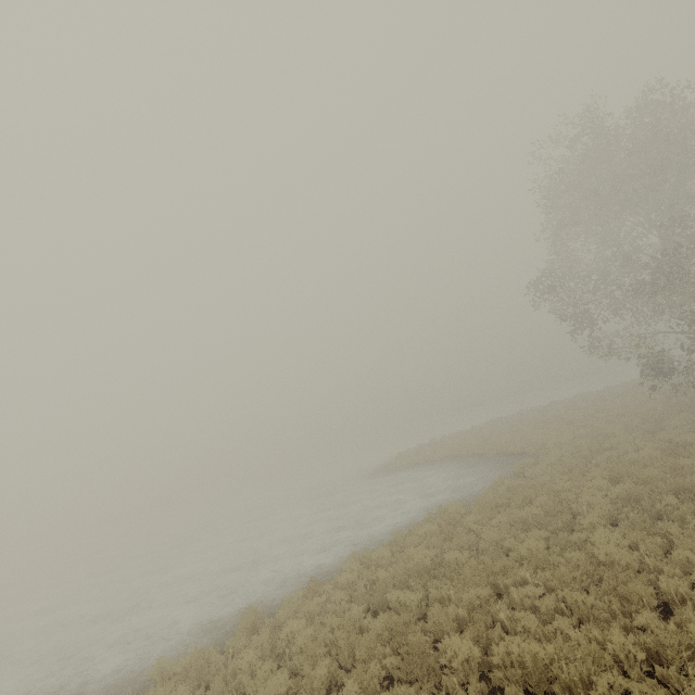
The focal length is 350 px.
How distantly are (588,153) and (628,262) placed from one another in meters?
6.96

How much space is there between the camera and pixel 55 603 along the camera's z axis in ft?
63.1

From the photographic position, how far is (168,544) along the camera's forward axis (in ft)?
84.5

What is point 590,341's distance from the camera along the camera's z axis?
80.0 feet

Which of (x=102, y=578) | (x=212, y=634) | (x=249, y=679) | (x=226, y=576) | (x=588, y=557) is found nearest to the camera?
(x=249, y=679)

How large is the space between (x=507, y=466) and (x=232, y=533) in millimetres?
17963

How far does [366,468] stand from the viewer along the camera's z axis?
3403cm

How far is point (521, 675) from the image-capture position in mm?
5352

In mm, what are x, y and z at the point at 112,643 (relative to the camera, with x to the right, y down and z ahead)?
(-7939, 9993, 11734)

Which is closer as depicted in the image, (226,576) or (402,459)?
(226,576)

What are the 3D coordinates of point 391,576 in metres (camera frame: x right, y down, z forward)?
(1.17, 6.06, 9.21)

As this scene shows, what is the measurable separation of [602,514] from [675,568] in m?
2.52

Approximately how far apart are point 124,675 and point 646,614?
40.2 ft

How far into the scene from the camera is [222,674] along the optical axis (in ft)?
22.8

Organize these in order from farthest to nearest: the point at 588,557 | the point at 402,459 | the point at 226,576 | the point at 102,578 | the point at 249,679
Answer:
the point at 402,459, the point at 102,578, the point at 226,576, the point at 588,557, the point at 249,679

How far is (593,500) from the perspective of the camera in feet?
33.2

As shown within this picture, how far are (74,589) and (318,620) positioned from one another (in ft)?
72.5

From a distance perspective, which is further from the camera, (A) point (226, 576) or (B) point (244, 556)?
(B) point (244, 556)

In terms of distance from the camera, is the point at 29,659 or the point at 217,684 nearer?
the point at 217,684

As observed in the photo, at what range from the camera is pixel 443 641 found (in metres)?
6.44

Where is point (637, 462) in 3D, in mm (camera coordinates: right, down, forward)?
(10508, 4144, 12570)

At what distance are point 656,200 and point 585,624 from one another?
70.7 ft
